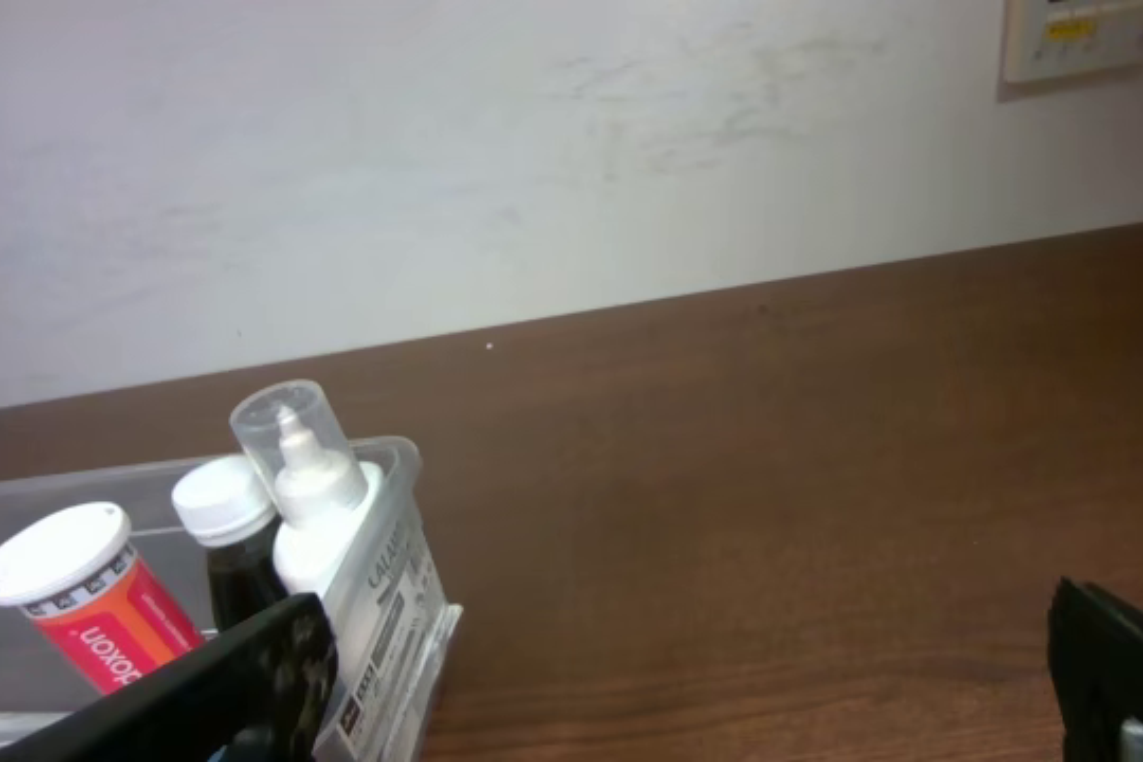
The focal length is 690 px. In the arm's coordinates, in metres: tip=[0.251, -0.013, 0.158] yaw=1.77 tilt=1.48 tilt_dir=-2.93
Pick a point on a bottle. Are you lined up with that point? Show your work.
Bottle: at (322, 485)
Going straight down, the gripper lands: below the picture
Error right in the picture ≈ -0.132 m
Error up in the picture ≈ 0.127 m
Picture right, in the arm's axes = (cos(yaw), sin(yaw)) = (cos(1.77), sin(1.77)) = (-0.198, 0.980)
Picture up, in the arm's axes = (-sin(yaw), cos(yaw)) = (-0.980, -0.198)
Move = error right × picture right + error up × picture up = -0.132 × (-0.198, 0.980) + 0.127 × (-0.980, -0.198) = (-0.098, -0.155) m
Target = tip + move = (0.251, -0.013) + (-0.098, -0.155) = (0.153, -0.168) m
Length of the move = √((-0.098)² + (-0.155)²) = 0.183 m
Lined up (within 0.02 m)? 0.183 ≥ 0.02, so no
